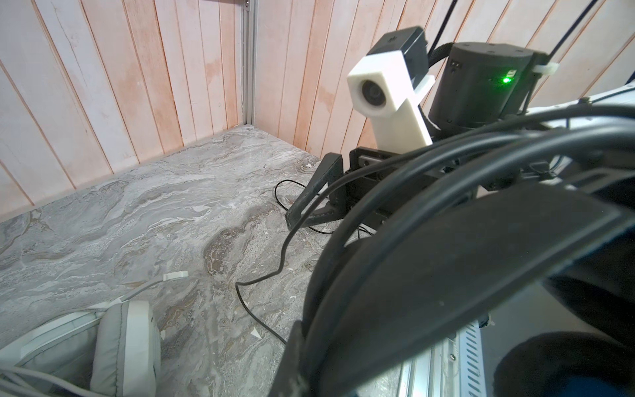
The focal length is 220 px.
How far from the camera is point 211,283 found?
0.394 metres

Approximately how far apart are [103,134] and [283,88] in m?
0.524

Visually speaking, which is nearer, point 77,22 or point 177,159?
point 77,22

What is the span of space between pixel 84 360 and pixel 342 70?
772mm

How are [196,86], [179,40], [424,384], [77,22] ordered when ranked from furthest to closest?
[196,86] → [179,40] → [77,22] → [424,384]

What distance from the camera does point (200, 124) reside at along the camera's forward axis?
0.732m

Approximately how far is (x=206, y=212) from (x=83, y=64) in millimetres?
357

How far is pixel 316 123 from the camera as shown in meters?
0.797

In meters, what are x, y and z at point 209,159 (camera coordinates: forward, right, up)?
(0.650, -0.297, 0.122)

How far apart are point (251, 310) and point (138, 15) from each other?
24.76 inches

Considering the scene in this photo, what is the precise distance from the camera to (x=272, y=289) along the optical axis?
1.335ft

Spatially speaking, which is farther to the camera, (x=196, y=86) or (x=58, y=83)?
(x=196, y=86)

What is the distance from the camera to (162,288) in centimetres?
37.1

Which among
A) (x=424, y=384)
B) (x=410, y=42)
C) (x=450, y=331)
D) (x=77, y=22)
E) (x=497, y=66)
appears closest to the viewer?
(x=450, y=331)

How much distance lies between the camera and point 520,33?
0.479 meters

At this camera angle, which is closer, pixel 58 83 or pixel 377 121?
pixel 377 121

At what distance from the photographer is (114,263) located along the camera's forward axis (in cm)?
38.5

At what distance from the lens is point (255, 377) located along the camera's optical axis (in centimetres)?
31.2

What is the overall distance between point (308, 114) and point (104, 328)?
73.2 centimetres

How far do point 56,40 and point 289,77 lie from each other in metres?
0.543

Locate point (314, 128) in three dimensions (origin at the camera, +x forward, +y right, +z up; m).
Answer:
(0.808, 0.011, 0.258)

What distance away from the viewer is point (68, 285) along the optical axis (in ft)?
1.137

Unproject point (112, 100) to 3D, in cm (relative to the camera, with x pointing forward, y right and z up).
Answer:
(50.5, -44.9, 22.2)
